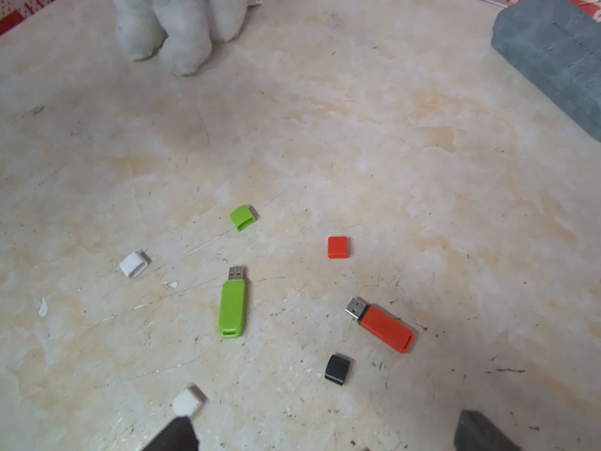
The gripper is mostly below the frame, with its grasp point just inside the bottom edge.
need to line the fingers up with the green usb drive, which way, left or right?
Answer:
left
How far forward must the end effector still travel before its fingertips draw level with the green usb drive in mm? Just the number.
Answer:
166
